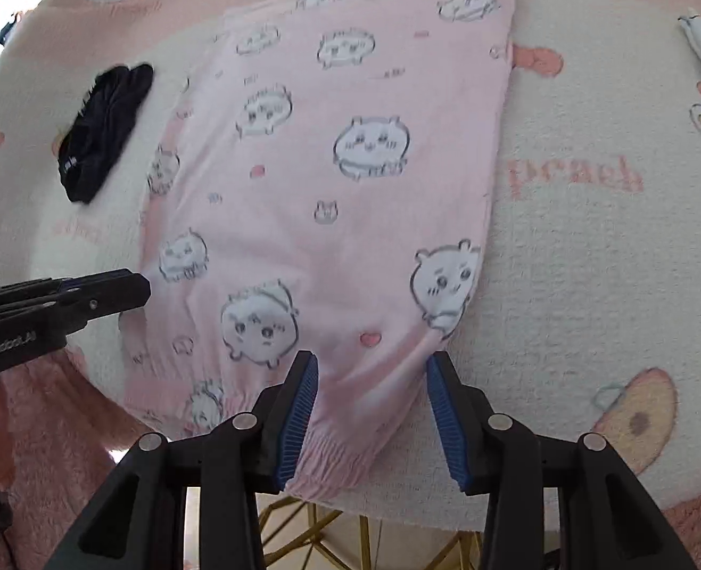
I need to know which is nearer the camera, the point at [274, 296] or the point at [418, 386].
the point at [418, 386]
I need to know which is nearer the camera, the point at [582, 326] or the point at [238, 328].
the point at [582, 326]
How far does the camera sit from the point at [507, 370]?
0.151 meters
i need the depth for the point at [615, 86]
0.152 meters
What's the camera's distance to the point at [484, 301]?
0.162 meters
